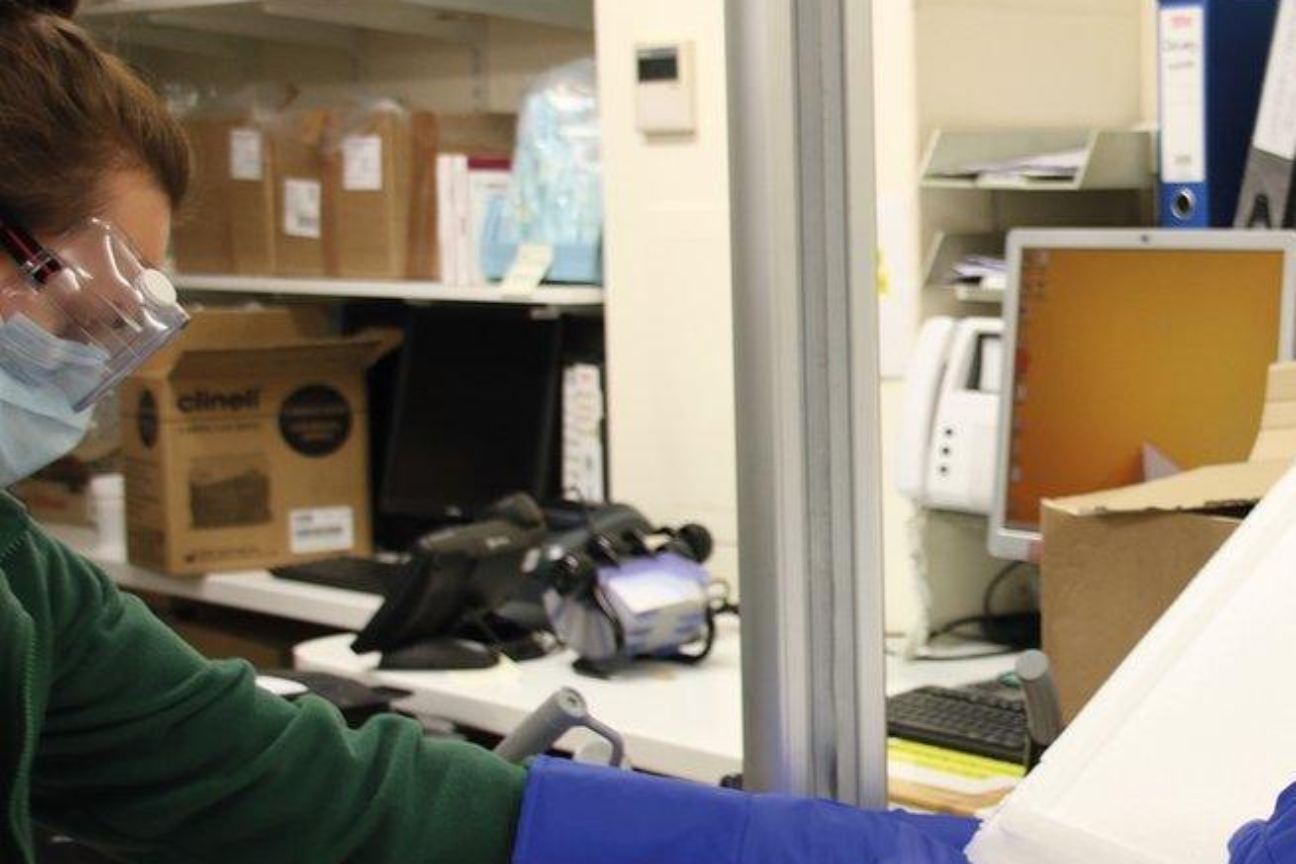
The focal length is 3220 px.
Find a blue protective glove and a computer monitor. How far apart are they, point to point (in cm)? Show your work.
Blue protective glove: pixel (703, 845), depth ~ 216.6 cm
Computer monitor: pixel (1134, 360), depth ~ 338.3 cm
Gap in the image plane ~ 51.9 cm
Depth gap = 338.3 - 216.6 = 121.7 cm
Total distance = sqrt(gap in the image plane**2 + depth gap**2) = sqrt(51.9**2 + 121.7**2) = 132.3 cm
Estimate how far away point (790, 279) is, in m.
2.14
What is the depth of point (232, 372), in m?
4.45
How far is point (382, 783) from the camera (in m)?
2.28
